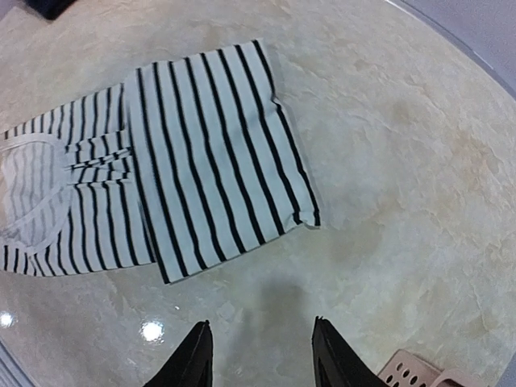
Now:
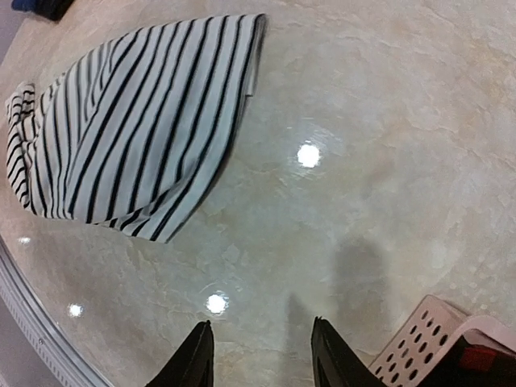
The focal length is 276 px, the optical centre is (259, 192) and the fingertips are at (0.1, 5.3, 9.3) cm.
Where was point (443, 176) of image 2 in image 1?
[421, 251]
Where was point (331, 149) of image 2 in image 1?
[330, 222]
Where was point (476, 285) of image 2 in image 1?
[439, 340]
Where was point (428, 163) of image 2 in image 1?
[410, 239]
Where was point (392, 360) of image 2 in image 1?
out of view
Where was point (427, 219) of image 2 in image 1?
[404, 287]
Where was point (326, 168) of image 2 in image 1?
[324, 239]
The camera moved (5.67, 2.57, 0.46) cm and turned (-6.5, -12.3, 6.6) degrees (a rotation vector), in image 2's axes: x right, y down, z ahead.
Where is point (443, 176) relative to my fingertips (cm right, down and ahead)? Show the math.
Same point in image 1: (421, 251)
Lens distortion: noticeable, but triangulation still works here
With the camera's turn undone = (421, 251) rotated by (6.5, 12.3, -6.6) degrees = (515, 201)
Parallax in x = 515 - 443 = 72 px
Pixels from centre = 515 - 259 = 256 px
Depth = (focal length * move right - pixels from centre * move ahead) / parallax = (276 * 5.67 - 256 * 0.46) / 72 = (1564.92 - 117.76) / 72 = 1447.16 / 72 = 20.1 cm
Right of the camera ~ 16.0 cm
Down from the camera ~ -1.4 cm
Offset = (right, down, depth) - fingertips = (16.0, -1.4, 20.1) - (0.1, 5.3, 9.3) = (15.9, -6.7, 10.8) cm
Between the fingers? no
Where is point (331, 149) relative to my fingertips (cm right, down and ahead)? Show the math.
Same point in image 1: (330, 222)
Lens distortion: small
With the camera's turn undone = (330, 222) rotated by (6.5, 12.3, -6.6) degrees = (399, 179)
Parallax in x = 399 - 331 = 68 px
Pixels from centre = 399 - 259 = 140 px
Depth = (focal length * move right - pixels from centre * move ahead) / parallax = (276 * 5.67 - 140 * 0.46) / 68 = (1564.92 - 64.4) / 68 = 1500.52 / 68 = 22.1 cm
Right of the camera ~ 6.0 cm
Down from the camera ~ -3.6 cm
Offset = (right, down, depth) - fingertips = (6.0, -3.6, 22.1) - (0.1, 5.3, 9.3) = (5.9, -8.9, 12.8) cm
Between the fingers? no
